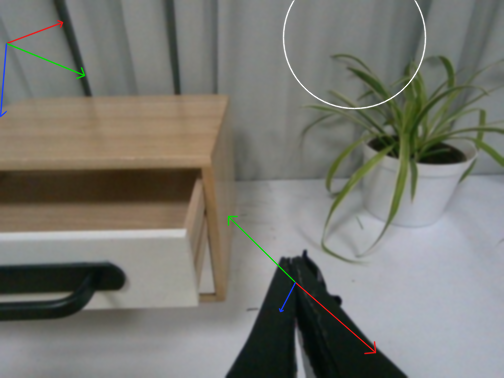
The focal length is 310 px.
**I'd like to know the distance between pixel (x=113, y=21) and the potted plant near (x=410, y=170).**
20.4 inches

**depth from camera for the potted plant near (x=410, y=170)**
17.7 inches

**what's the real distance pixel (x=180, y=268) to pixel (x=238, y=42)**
16.8 inches

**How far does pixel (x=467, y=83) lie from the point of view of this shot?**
21.5 inches

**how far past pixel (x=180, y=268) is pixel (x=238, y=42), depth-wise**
11.5 inches

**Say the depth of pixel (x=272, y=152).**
25.5 inches

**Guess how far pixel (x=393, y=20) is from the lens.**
20.5 inches

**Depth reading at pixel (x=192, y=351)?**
13.8 inches

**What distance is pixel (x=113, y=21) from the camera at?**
19.9 inches

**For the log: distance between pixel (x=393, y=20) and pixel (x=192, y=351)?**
23.0 inches

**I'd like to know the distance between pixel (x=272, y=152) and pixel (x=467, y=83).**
14.5 inches

